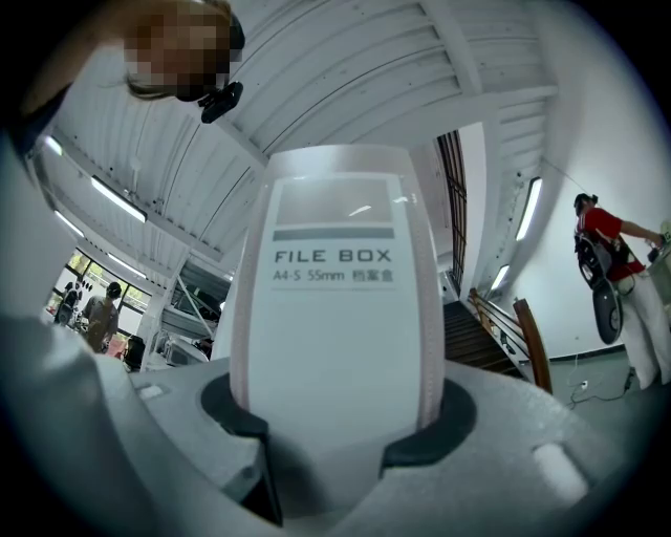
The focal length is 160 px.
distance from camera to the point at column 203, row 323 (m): 0.97
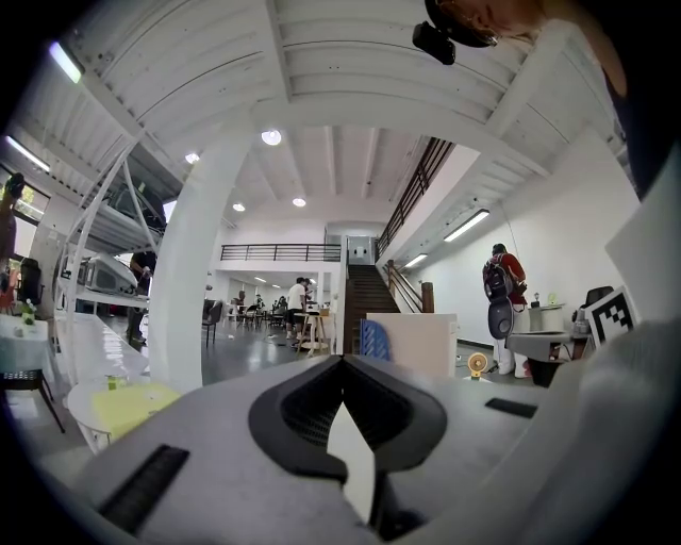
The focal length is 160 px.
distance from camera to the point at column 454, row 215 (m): 2.68
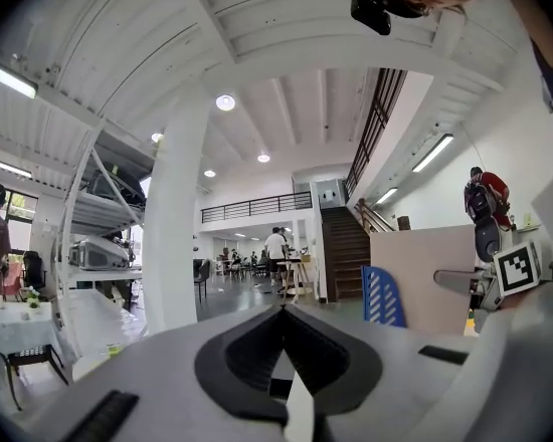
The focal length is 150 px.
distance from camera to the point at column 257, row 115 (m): 5.28
